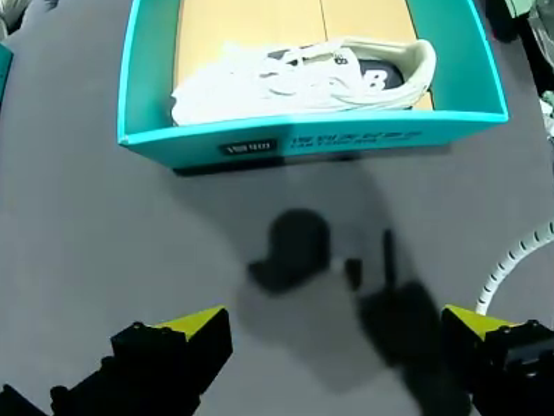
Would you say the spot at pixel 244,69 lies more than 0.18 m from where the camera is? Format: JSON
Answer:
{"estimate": true}
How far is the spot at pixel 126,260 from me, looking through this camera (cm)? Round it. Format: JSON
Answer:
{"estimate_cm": 35}
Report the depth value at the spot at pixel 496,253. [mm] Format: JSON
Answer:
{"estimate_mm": 359}
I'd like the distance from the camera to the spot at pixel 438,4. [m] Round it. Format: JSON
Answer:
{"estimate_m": 0.28}
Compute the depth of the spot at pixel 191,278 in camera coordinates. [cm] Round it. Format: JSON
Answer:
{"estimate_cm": 35}
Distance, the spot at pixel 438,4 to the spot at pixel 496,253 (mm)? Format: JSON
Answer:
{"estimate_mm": 379}
